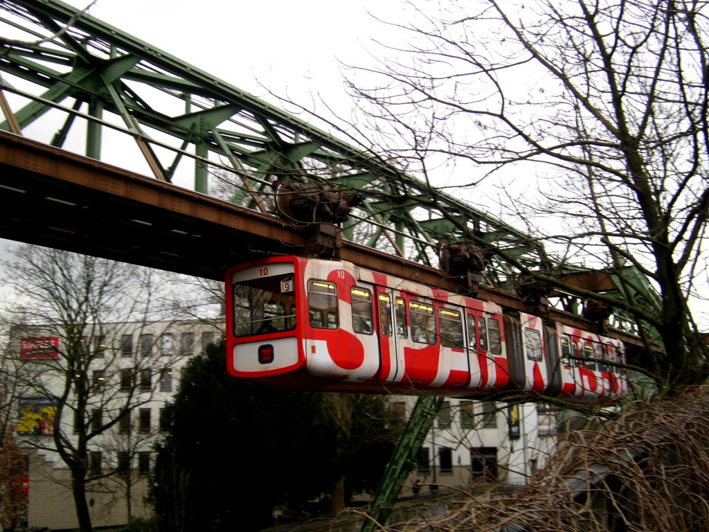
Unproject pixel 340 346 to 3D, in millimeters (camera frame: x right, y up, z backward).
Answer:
(-230, -1295, -11406)

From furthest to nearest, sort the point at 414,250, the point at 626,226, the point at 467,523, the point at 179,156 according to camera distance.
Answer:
the point at 414,250, the point at 179,156, the point at 626,226, the point at 467,523

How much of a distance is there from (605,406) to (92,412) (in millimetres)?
23073

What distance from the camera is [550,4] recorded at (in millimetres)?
7309

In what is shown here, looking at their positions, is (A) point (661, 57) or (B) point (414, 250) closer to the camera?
(A) point (661, 57)

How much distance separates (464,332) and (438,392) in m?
1.38

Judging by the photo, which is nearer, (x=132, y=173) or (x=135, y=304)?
(x=132, y=173)

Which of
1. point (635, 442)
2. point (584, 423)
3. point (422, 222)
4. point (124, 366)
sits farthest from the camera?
point (124, 366)

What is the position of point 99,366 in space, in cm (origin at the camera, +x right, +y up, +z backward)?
(-1320, -518, -3644)

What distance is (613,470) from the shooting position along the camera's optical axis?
337 centimetres

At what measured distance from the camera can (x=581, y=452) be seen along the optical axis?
3.35 meters

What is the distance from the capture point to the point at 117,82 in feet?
41.0

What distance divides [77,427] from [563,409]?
2265 centimetres

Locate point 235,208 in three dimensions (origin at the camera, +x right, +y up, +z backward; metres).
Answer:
(-1.91, 0.92, -11.35)

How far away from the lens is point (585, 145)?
24.8 feet

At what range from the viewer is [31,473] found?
132ft

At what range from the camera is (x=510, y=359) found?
16.7 metres

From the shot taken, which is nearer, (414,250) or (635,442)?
(635,442)

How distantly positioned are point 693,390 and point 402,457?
11.0m

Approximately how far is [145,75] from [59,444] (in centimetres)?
1666

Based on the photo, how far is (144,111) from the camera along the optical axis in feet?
43.5

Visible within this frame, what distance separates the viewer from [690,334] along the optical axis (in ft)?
26.3

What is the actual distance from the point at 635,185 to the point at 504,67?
1863mm
